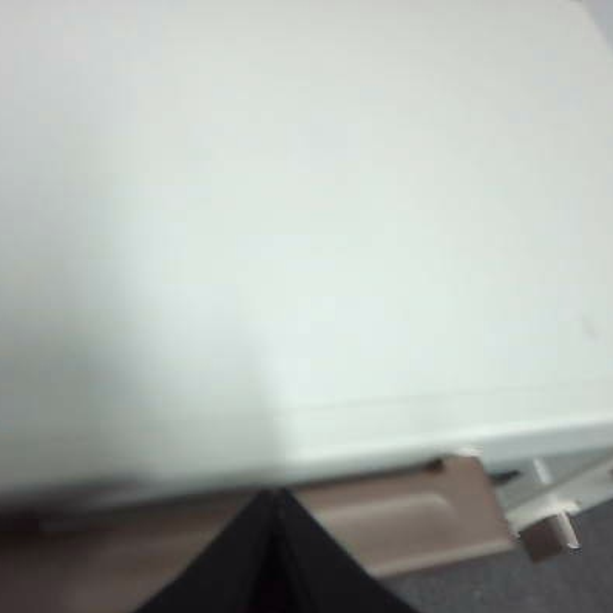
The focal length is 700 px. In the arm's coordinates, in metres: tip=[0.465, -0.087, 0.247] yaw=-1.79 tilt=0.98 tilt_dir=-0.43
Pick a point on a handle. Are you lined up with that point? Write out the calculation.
Handle: pixel (158, 553)
Going straight down, the gripper lands at: (233, 562)
Offset right in the image ≈ -0.016 m
Offset up in the image ≈ 0.002 m
Image right, in the arm's axes = (cos(yaw), sin(yaw)) = (cos(-1.79), sin(-1.79)) = (-0.217, -0.976)
Image up, in the arm's axes = (-sin(yaw), cos(yaw)) = (0.976, -0.217)
Move = offset right × image right + offset up × image up = -0.016 × (-0.217, -0.976) + 0.002 × (0.976, -0.217) = (0.005, 0.015) m
Goal = tip + move = (0.465, -0.087) + (0.005, 0.015) = (0.470, -0.072) m
Distance to move = √(0.005² + 0.015²) = 0.016 m
Lined up (within 0.02 m)? 0.016 < 0.02, so yes
